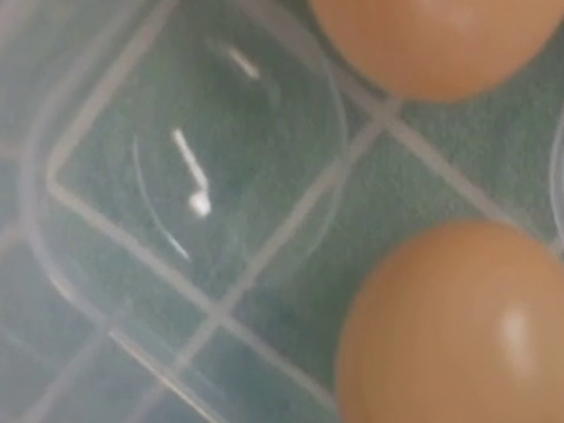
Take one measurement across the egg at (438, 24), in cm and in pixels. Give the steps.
Actual size ≈ 3.5 cm
Opposite edges: (321, 24), (558, 24)
Apparent size = 558 - 321 = 237 px
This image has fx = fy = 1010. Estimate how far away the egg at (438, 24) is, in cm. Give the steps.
Depth = focal length * actual size / apparent size = 1010 * 3.5 / 237 = 14.9 cm
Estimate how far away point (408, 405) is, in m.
0.167
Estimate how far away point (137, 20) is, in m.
0.184
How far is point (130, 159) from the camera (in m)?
0.193
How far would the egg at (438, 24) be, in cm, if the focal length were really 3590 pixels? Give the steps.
Depth = focal length * actual size / apparent size = 3590 * 3.5 / 237 = 53.0 cm
